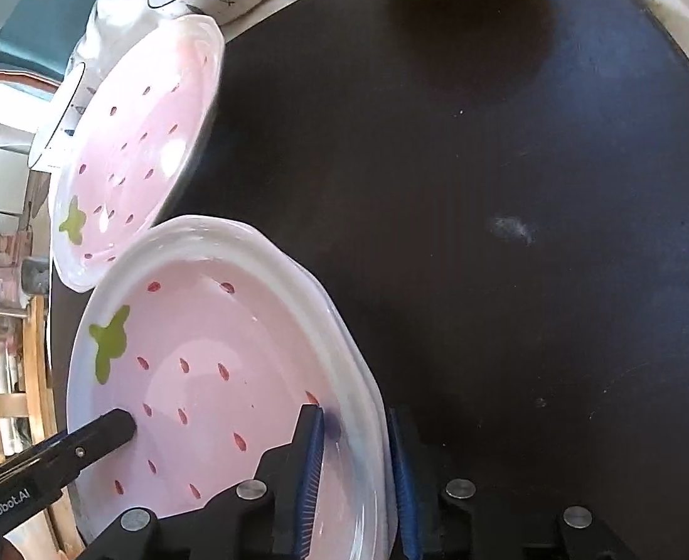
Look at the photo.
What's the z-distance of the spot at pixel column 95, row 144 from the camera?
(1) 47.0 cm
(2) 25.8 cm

(2)

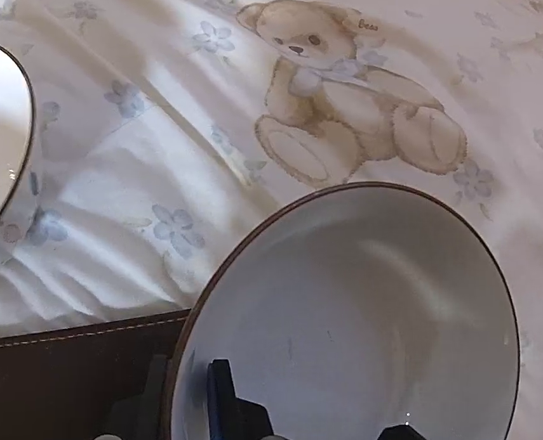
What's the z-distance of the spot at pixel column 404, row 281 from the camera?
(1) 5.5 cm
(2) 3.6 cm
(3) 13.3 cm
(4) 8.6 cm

(3)

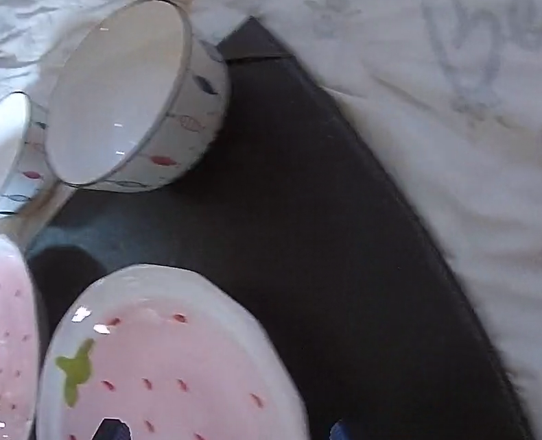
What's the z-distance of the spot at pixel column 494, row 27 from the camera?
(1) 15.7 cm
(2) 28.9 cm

(1)

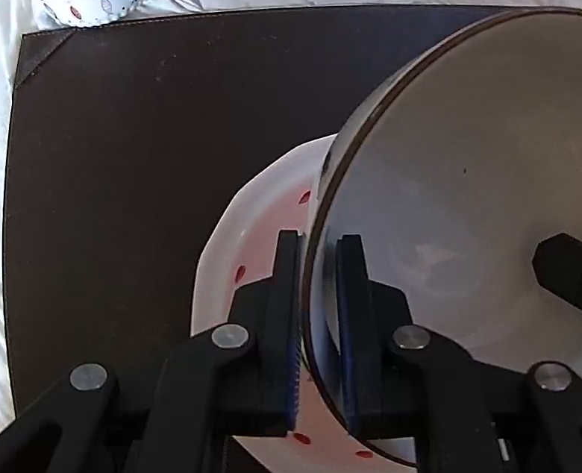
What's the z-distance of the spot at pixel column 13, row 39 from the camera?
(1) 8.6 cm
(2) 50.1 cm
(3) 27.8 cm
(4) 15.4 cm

(3)

